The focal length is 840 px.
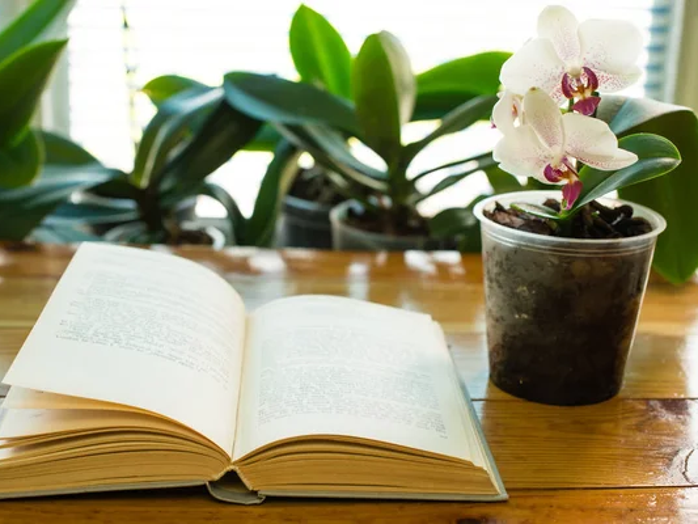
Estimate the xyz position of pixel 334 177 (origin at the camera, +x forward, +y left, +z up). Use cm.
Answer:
(138, 2, 14)

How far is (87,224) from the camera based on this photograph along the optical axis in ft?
4.89

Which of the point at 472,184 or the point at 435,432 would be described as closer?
the point at 435,432

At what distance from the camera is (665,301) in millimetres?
1039

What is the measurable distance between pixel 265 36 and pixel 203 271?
1.05 m

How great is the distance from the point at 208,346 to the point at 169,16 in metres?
1.23

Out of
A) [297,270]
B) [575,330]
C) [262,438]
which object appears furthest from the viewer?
[297,270]

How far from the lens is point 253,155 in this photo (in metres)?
2.03

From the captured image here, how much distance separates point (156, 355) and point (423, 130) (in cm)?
166

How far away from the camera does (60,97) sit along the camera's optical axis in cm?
183

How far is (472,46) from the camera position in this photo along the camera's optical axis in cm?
182

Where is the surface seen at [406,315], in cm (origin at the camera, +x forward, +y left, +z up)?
(90, -6, -6)

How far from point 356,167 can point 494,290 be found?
538 millimetres

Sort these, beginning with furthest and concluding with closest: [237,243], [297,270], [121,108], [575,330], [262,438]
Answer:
1. [121,108]
2. [237,243]
3. [297,270]
4. [575,330]
5. [262,438]

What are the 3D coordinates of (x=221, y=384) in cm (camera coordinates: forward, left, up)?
(69, 10, -10)

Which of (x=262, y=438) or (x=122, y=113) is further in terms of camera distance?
(x=122, y=113)

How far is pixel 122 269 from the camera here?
30.9 inches

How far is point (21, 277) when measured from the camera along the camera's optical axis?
41.5 inches

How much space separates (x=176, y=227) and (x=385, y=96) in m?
0.48

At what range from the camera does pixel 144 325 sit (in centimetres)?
71

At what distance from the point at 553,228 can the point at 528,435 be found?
0.59 ft

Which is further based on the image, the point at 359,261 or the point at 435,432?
the point at 359,261

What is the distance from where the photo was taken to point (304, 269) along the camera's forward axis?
1.11 meters
